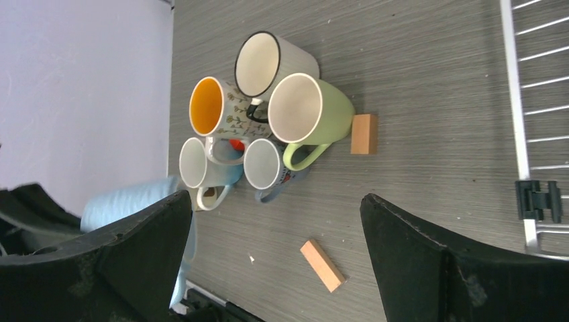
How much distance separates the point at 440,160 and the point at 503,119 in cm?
7.0

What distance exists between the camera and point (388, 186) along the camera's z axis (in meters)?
0.364

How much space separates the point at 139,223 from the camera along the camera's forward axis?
0.099 metres

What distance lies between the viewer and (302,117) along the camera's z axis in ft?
1.272

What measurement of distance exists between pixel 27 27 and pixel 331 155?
66.6 cm

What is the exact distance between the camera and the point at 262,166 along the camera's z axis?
1.338 ft

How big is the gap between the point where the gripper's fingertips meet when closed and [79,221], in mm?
234

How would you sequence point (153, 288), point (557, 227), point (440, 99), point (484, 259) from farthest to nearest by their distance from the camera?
point (440, 99) > point (557, 227) > point (153, 288) > point (484, 259)

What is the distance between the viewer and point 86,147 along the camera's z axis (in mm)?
672

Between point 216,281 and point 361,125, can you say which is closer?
point 361,125

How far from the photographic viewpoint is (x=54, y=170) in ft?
2.059

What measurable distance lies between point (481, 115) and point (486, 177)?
6.5 cm

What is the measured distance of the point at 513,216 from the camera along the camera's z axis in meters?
0.281

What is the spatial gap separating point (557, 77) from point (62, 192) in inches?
33.21

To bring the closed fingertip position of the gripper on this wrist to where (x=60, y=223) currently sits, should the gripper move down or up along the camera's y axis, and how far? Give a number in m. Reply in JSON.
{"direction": "down", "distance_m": 0.036}

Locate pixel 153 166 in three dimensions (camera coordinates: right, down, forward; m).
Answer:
(-0.351, 0.004, 0.795)

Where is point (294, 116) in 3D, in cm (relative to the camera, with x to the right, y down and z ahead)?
(1.8, -6.3, 37.9)

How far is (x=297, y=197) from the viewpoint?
0.459 m

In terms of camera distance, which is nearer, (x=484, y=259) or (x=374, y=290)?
(x=484, y=259)

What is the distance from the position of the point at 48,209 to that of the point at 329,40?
398 mm

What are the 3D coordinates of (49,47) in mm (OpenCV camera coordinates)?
(-493, -251, 612)

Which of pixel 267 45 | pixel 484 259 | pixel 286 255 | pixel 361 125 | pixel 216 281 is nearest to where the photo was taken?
pixel 484 259

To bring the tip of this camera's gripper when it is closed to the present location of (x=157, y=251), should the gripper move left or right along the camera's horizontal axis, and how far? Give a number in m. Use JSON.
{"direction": "left", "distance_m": 0.043}

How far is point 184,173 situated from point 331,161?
0.882ft

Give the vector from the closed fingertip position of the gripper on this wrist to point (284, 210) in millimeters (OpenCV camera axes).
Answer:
(8, 57, 328)

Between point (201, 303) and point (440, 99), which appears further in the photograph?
point (201, 303)

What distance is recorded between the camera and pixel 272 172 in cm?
39.3
